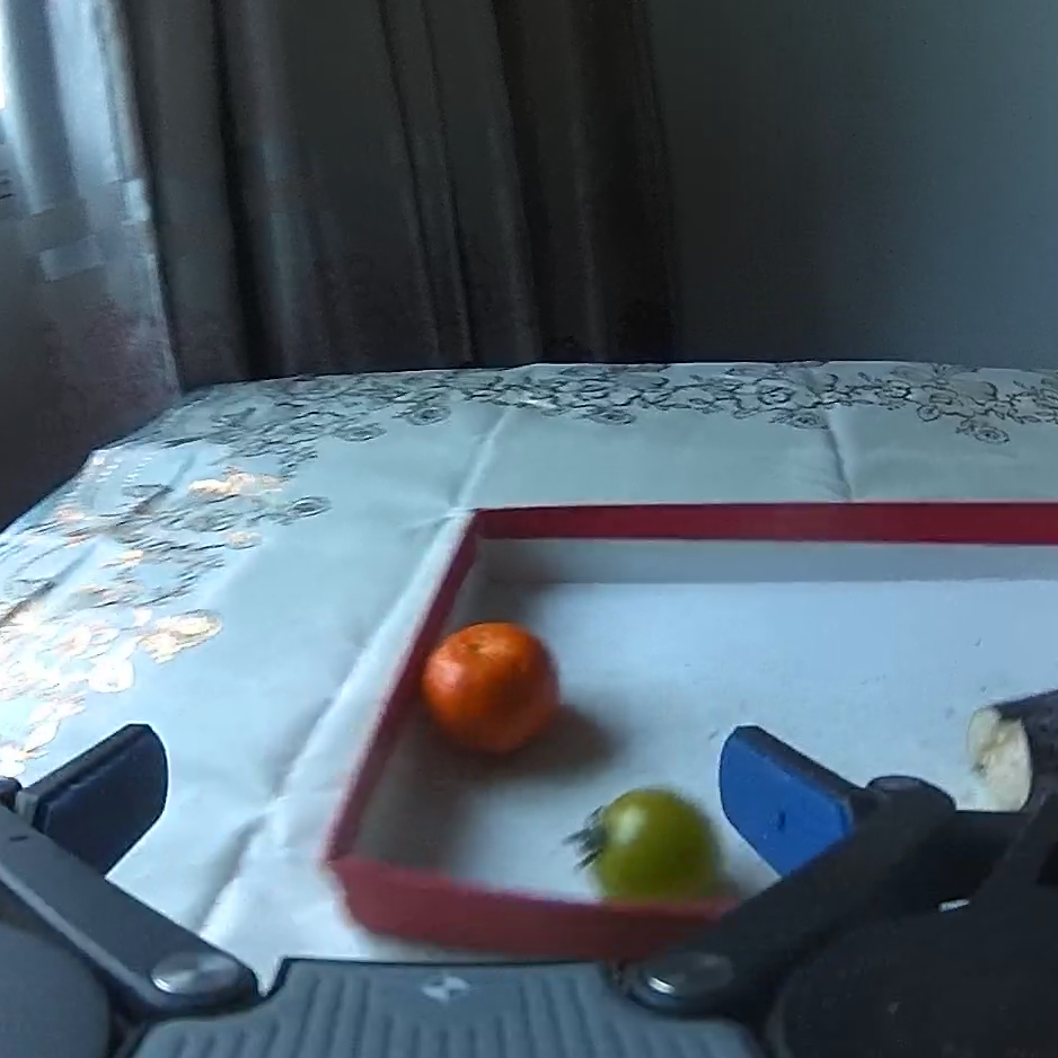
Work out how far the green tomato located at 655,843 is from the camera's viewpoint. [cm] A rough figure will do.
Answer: roughly 19 centimeters
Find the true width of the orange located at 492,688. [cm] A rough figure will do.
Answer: roughly 4 centimeters
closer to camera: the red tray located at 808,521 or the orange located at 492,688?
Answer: the orange
